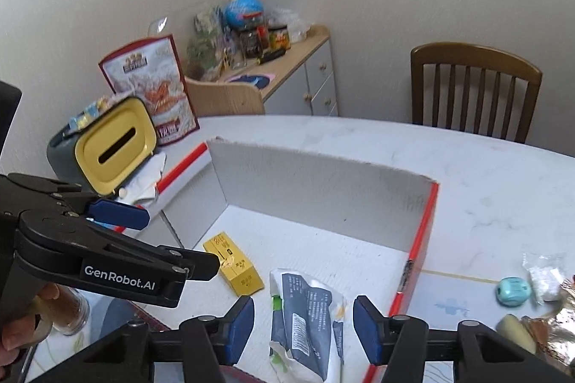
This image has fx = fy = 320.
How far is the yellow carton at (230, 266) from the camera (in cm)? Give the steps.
Actual size ~ 3.1 cm
Endpoints: (222, 273), (245, 256)
Apparent size = sqrt((245 - 222)**2 + (273 - 256)**2) = 29 px
Depth = focal length * actual size / apparent size = 320 * 3.1 / 29 = 34.2 cm
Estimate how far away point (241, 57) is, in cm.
86.3
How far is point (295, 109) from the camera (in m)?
0.815
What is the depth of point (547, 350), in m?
0.211
